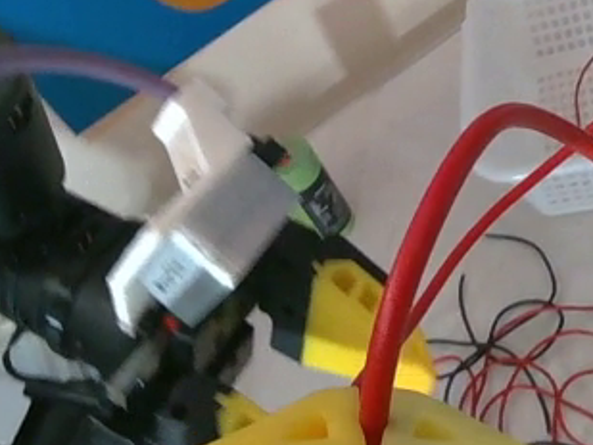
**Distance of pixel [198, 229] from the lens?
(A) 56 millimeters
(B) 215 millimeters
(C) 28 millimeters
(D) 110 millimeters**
B

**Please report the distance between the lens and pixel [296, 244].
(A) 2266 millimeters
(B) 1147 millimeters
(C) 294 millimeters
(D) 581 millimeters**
C

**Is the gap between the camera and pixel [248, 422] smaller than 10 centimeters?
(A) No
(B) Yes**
A

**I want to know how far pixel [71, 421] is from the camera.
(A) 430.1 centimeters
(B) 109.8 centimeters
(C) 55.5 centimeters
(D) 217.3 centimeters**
C

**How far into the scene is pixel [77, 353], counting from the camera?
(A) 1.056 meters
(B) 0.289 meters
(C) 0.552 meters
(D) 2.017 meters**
B

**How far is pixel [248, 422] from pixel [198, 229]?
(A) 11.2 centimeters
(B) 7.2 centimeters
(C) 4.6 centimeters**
B

